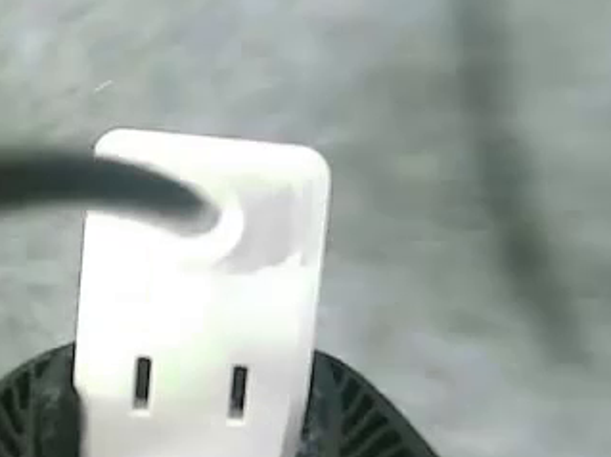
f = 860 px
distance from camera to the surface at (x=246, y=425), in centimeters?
11.9 cm
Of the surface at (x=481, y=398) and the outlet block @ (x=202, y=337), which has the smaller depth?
the outlet block @ (x=202, y=337)
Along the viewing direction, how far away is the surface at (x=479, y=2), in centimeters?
19.2 cm
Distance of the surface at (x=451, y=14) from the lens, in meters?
0.192 m
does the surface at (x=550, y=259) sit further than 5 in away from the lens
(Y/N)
Y
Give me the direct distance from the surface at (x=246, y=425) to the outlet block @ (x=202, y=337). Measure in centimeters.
1.4 cm
